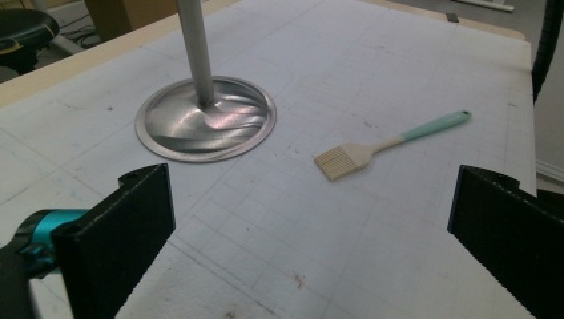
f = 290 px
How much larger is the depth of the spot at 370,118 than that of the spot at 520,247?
25.5 cm
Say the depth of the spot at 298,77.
37.6 cm
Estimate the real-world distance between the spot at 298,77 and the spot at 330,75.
4.4 cm
